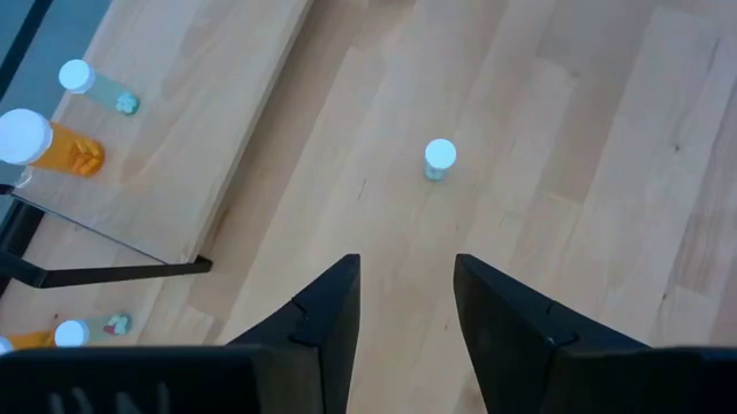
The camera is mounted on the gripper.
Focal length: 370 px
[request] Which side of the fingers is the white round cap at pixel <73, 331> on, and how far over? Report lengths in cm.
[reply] left by 27.3
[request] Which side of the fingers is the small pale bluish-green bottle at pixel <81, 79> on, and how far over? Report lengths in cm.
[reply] left by 25.2
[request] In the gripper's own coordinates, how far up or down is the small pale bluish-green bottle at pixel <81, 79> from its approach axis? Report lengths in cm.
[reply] up by 5.4
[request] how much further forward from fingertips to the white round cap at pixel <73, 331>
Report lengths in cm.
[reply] 17.0
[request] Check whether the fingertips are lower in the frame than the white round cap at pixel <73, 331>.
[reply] no
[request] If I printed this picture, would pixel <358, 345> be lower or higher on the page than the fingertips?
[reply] lower
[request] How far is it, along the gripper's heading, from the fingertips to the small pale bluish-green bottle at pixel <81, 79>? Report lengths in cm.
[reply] 22.7
